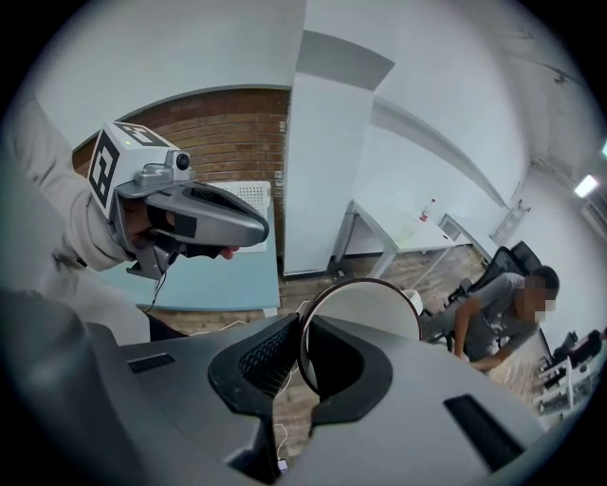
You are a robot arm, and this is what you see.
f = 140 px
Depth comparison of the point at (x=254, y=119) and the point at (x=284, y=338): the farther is the point at (x=254, y=119).
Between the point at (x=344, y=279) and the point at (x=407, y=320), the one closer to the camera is the point at (x=407, y=320).
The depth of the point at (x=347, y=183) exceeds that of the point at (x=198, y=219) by 0.743 m.
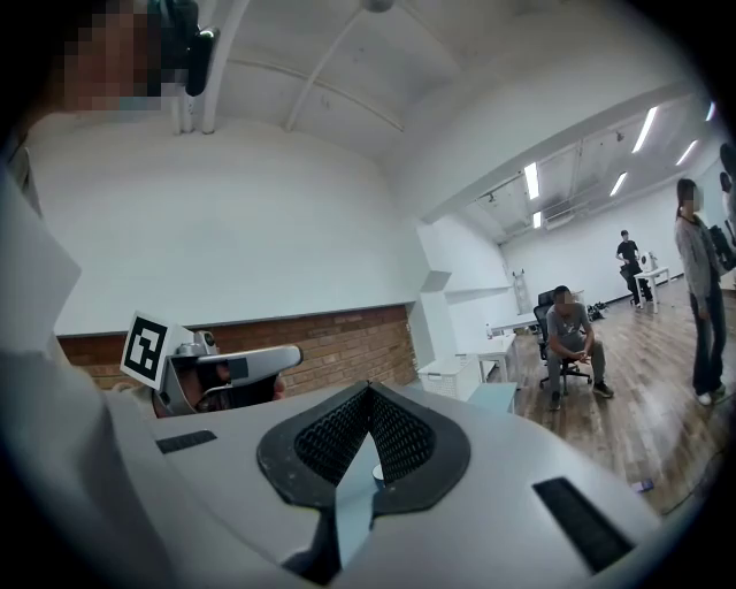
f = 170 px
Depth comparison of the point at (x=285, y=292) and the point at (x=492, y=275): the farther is the point at (x=492, y=275).
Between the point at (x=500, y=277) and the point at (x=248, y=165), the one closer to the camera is the point at (x=248, y=165).
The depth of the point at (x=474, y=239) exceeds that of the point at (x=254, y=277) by 2.468 m.
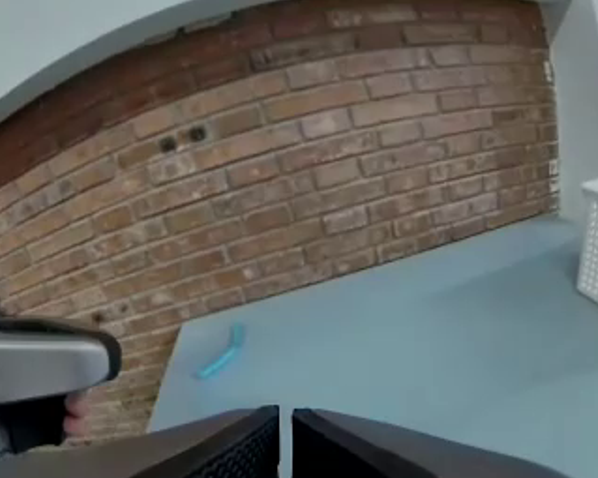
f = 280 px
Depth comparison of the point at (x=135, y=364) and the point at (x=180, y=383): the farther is the point at (x=135, y=364).
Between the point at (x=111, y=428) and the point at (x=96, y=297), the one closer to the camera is the point at (x=96, y=297).
